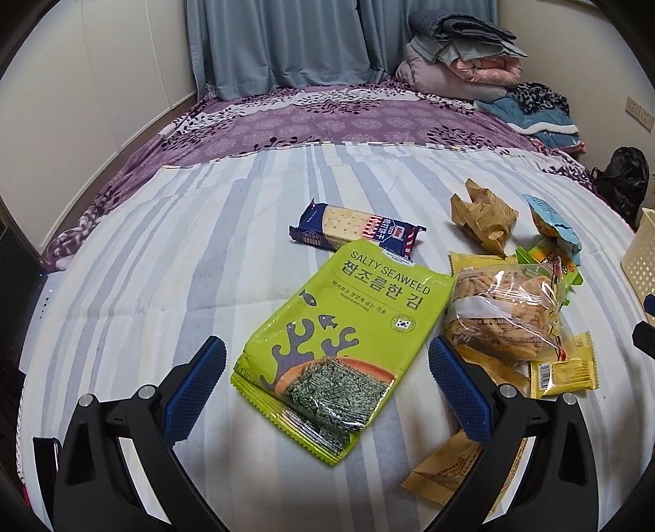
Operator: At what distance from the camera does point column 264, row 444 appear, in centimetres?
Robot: 12.6 centimetres from the camera.
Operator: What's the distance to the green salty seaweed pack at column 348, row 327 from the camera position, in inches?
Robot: About 5.7 inches.
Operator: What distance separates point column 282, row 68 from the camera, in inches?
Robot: It's about 40.0 inches away.
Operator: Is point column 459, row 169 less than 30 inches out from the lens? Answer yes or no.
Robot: Yes.
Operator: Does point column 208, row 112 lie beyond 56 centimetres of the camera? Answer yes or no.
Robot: Yes.
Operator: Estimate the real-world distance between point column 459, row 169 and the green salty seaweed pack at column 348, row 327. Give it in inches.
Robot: It comes to 14.4 inches.
